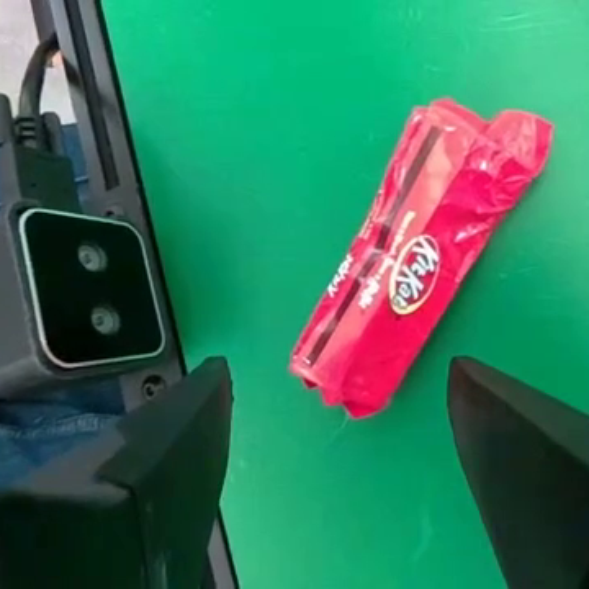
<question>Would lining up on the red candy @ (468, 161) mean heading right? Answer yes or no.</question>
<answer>yes</answer>
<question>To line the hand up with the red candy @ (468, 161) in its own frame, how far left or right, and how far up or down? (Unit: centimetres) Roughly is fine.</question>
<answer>right: 3 cm, then up: 4 cm</answer>
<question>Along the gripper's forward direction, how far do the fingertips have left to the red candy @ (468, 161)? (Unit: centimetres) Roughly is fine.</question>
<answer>about 3 cm</answer>
